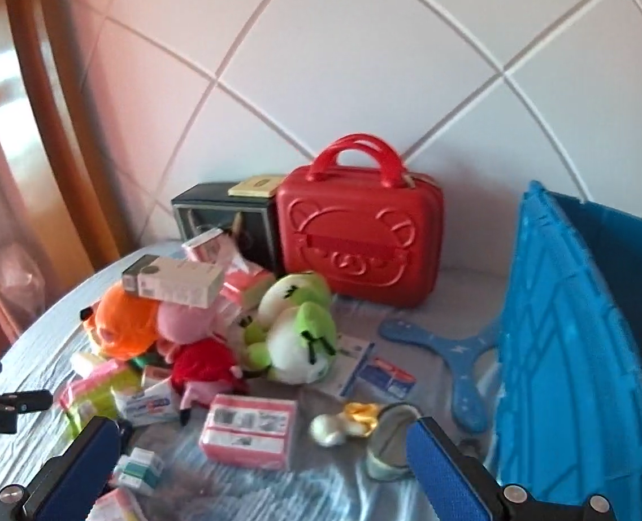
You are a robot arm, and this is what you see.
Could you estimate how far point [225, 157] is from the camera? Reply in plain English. Relative to the camera, point [225, 157] sits at a depth of 808 millimeters.
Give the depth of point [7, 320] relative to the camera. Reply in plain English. Point [7, 320] has a depth from the camera of 1158 millimeters.
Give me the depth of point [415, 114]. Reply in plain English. The scene depth at point [415, 114] is 630 millimeters.
